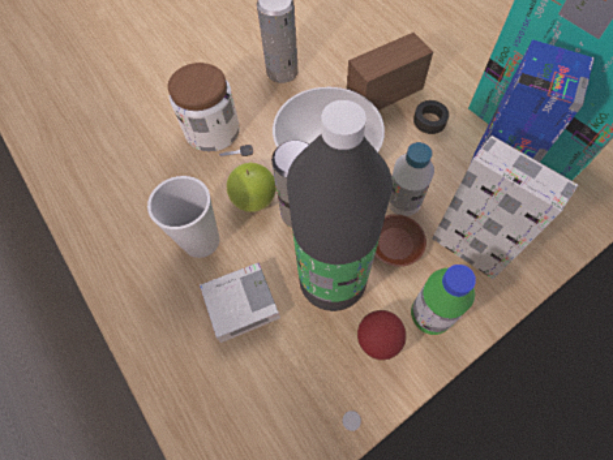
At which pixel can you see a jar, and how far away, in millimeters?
[204,106], 583 millimeters

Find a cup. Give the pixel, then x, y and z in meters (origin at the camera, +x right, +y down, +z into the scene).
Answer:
(184,209), at (-0.155, -0.027, 0.571)

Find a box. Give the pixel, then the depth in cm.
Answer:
(607, 20), 45.1 cm

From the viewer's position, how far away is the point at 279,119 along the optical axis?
0.64m

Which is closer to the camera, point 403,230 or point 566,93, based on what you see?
point 566,93

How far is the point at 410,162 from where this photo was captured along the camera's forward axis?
1.710 feet

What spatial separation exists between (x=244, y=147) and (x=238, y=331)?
0.28 meters

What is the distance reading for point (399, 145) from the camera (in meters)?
0.67

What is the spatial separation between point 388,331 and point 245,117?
0.40 m

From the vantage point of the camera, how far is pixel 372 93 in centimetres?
65.0

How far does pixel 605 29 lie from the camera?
45.7 cm

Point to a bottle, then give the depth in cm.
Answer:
(444, 299), 44.9 cm

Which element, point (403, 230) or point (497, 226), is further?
point (403, 230)

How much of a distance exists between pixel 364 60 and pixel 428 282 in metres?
0.35

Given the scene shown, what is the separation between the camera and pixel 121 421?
871 millimetres

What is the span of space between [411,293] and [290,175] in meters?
0.28

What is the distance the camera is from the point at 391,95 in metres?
0.68

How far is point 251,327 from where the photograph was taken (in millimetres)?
537

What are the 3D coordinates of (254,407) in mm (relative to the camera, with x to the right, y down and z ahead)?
(-58, 201, 508)

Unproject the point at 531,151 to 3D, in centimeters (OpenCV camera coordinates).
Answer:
(26.7, -9.3, 51.0)
